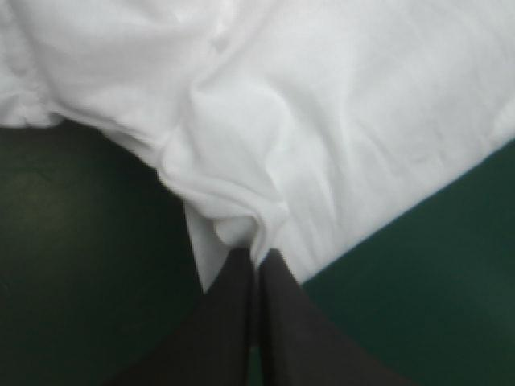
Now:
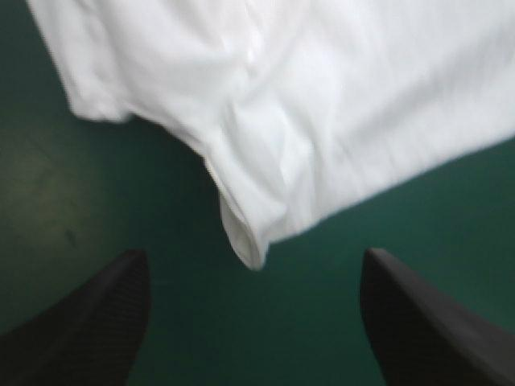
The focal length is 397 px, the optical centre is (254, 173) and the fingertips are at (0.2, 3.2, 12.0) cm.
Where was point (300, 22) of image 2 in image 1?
out of view
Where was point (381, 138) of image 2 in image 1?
[426, 125]
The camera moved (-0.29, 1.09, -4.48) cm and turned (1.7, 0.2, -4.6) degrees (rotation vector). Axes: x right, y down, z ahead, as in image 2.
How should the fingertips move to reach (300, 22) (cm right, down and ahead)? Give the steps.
Match in image 1: out of view, so can't triangulate
Estimated depth ≈ 17.0 cm
Right of the camera = (x − centre x) × depth / focal length = (300 − 254) × 17.0 / 397 = 2.0 cm
Down from the camera = (y − centre y) × depth / focal length = (22 − 173) × 17.0 / 397 = -6.5 cm
Offset = (right, down, depth) − fingertips = (2.0, -6.5, 17.0) − (0.2, 3.2, 12.0) = (1.8, -9.7, 5.0) cm
Between the fingers? no
